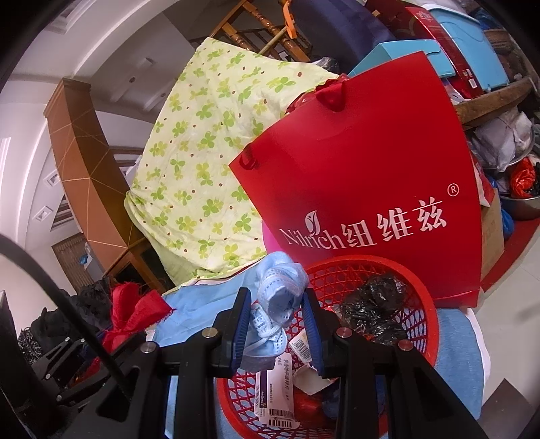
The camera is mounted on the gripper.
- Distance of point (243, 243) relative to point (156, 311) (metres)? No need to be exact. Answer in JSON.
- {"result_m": 0.89}
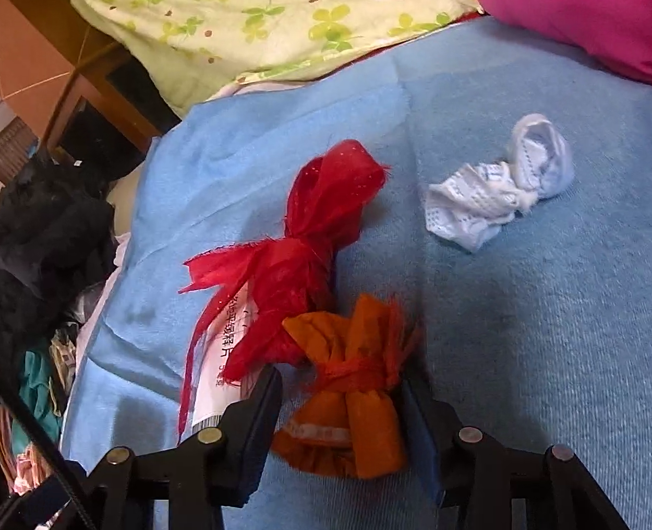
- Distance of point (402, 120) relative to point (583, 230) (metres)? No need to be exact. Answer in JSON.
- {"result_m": 0.16}
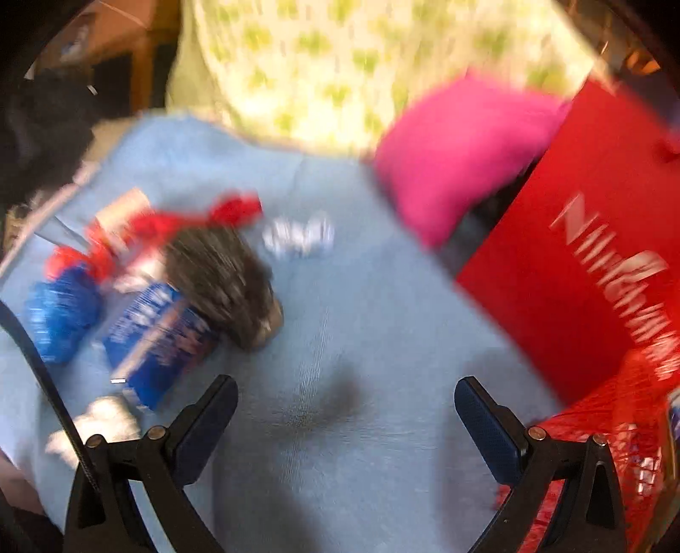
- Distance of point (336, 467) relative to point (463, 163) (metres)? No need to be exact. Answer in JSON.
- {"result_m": 0.36}
